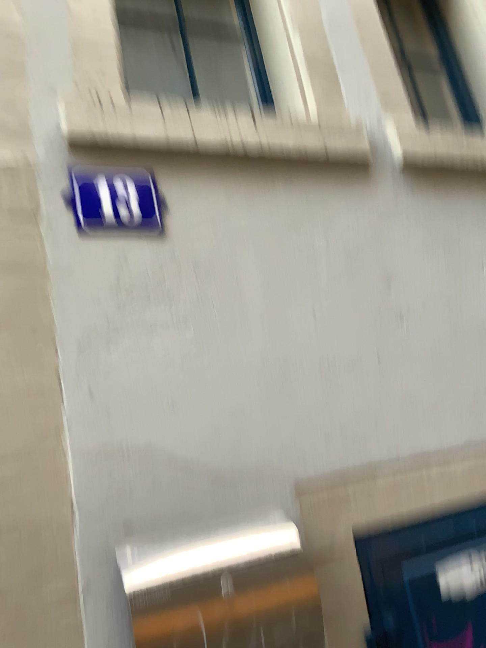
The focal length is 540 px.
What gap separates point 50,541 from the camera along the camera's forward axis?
1.03 metres

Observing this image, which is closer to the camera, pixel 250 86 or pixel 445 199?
pixel 445 199

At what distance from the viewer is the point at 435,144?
174 centimetres

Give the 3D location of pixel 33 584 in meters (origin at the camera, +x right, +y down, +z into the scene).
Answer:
(-0.39, 0.48, 1.00)

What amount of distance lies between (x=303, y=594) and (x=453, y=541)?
504 mm

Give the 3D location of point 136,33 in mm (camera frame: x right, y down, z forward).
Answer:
(-348, -940, 1765)

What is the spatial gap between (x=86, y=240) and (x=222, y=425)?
0.52 meters

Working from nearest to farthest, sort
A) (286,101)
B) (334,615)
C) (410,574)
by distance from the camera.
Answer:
1. (334,615)
2. (410,574)
3. (286,101)

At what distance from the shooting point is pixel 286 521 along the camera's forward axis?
118cm

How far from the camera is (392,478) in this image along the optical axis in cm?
136

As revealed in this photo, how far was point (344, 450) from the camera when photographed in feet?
4.36

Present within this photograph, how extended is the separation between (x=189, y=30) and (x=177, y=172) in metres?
0.75

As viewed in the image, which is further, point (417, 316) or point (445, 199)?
point (445, 199)

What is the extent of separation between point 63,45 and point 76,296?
68cm

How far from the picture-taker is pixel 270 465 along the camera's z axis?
48.9 inches

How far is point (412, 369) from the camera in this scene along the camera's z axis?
148 centimetres

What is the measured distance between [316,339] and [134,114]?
0.74m

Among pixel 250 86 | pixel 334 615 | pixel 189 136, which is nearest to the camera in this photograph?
pixel 334 615

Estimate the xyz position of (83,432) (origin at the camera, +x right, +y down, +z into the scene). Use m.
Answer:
(-0.33, 0.23, 1.11)

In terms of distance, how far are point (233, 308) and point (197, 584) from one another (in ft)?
2.01

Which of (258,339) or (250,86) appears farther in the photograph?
(250,86)

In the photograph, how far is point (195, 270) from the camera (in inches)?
52.0

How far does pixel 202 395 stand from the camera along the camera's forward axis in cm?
123
